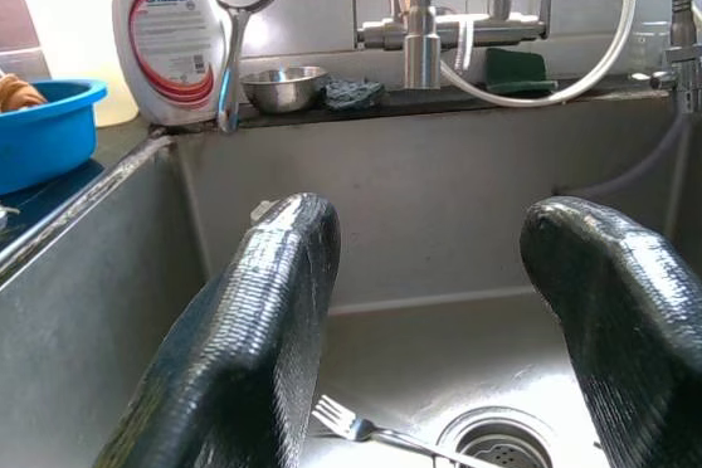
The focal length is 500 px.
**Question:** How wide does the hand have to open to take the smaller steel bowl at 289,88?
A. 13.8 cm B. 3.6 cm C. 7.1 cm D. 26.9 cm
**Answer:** C

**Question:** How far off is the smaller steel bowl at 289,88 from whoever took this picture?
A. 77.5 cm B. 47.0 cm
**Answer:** B

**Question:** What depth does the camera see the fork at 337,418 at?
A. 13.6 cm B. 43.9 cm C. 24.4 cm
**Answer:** B

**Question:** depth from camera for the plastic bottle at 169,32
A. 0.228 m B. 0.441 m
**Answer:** B

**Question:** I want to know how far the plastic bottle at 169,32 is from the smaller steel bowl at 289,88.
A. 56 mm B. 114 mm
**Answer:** B

